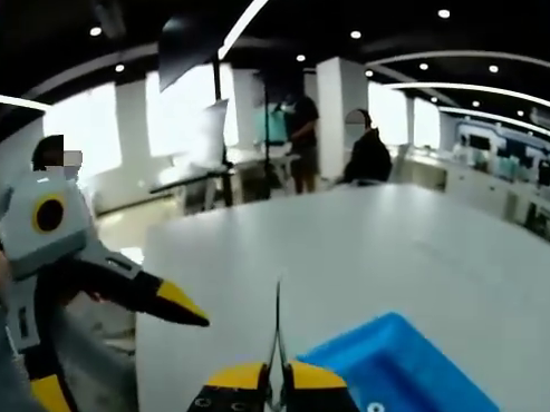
The real-world distance between the surface at x=129, y=173 and the surface at x=156, y=406 is approximately 390cm.
The real-world distance between the surface at x=408, y=324 and the surface at x=393, y=291 is approximately 14cm.
The real-world distance between the surface at x=221, y=349 and the surface at x=392, y=175 is approximately 179cm.
The camera sees the surface at x=221, y=349 at a depth of 23cm.
The picture puts the surface at x=393, y=291 at a depth of 31cm.
